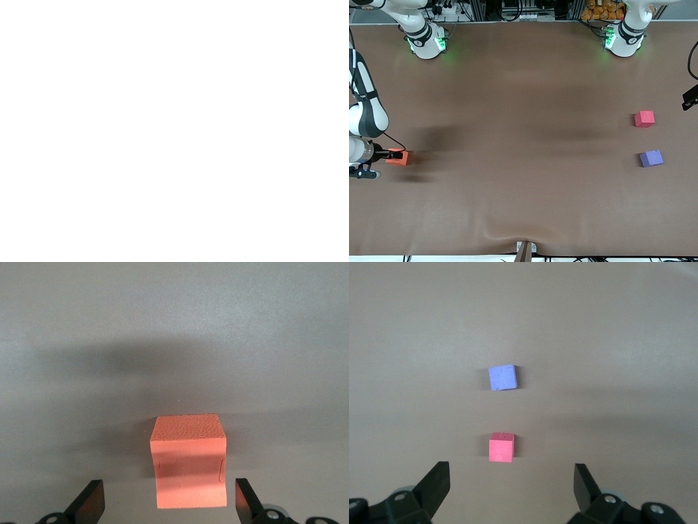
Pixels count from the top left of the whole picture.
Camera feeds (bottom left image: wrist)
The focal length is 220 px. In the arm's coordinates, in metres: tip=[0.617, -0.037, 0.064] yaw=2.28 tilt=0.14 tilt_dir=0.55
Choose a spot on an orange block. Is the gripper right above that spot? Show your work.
Orange block: at (189, 459)
Spot straight below the gripper: (172, 469)
Error right in the image ≈ 0.014 m
Error up in the image ≈ 0.009 m
Image right, in the arm's axes = (cos(yaw), sin(yaw)) = (cos(2.28), sin(2.28)) = (-0.651, 0.759)
Image up, in the arm's axes = (-sin(yaw), cos(yaw)) = (-0.759, -0.651)
Move = error right × image right + error up × image up = 0.014 × (-0.651, 0.759) + 0.009 × (-0.759, -0.651) = (-0.016, 0.005) m
New position = tip + move = (0.617, -0.037) + (-0.016, 0.005) = (0.601, -0.032) m
Length of the move = √((-0.016)² + 0.005²) = 0.017 m
Lined up (within 0.02 m)? 0.017 < 0.02, so yes
